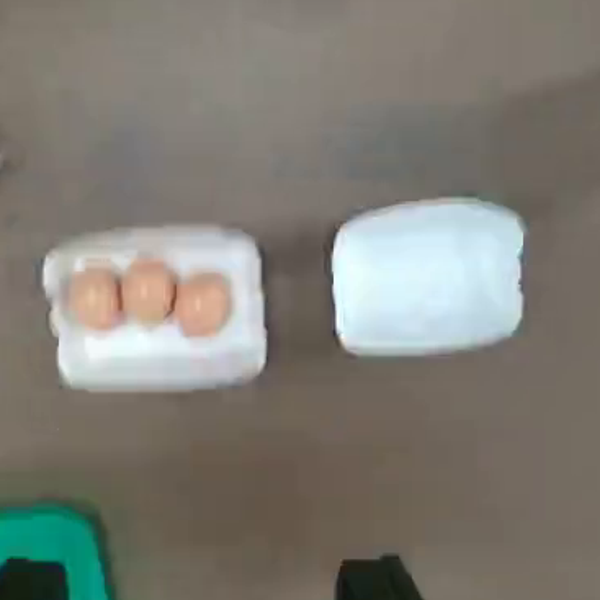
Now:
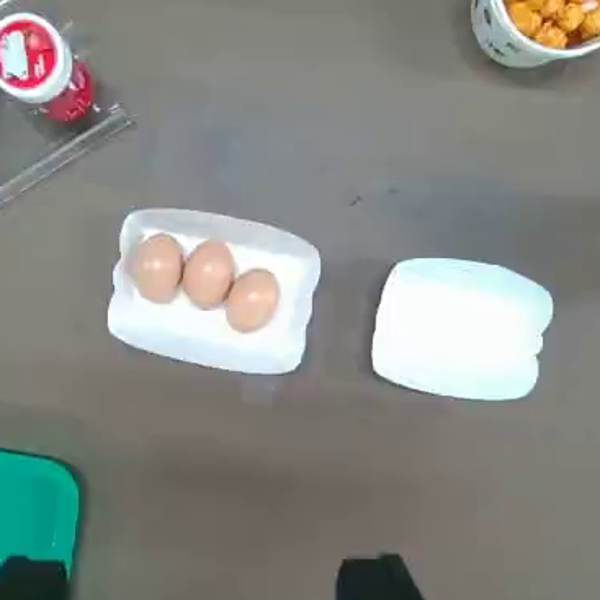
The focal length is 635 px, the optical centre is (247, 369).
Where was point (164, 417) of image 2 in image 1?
[151, 439]
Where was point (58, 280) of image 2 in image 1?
[4, 335]
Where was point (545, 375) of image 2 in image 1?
[535, 300]
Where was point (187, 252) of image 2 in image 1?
[122, 271]
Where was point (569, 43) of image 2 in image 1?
out of view
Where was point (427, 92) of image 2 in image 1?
[327, 24]
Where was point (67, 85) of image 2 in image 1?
out of view
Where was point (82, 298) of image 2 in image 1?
[34, 346]
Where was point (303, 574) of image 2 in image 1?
[331, 549]
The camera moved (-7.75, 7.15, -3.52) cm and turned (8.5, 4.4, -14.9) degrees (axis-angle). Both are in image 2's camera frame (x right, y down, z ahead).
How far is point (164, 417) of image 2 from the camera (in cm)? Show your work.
In image 1: (151, 439)
Lens distortion: small
With the camera's turn undone = (151, 439) rotated by (-8.5, -4.4, 14.9) degrees = (70, 502)
Parallax in x = 70 - 164 = -94 px
Pixels from centre = 70 - 247 = -177 px
Depth = (focal length * move right - pixels from centre * move ahead) / parallax = (635 * (-7.75) - (-177) * (-3.52)) / (-94) = (-4921.25 - 623.04) / (-94) = -5544.29 / (-94) = 59.0 cm
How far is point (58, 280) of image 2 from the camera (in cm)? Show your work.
In image 1: (4, 335)
Lens distortion: small
With the camera's turn undone = (4, 335) rotated by (-8.5, -4.4, 14.9) degrees = (-47, 359)
Parallax in x = -47 - 58 = -105 px
Pixels from centre = -47 - 247 = -294 px
Depth = (focal length * move right - pixels from centre * move ahead) / parallax = (635 * (-7.75) - (-294) * (-3.52)) / (-105) = (-4921.25 - 1034.88) / (-105) = -5956.13 / (-105) = 56.7 cm
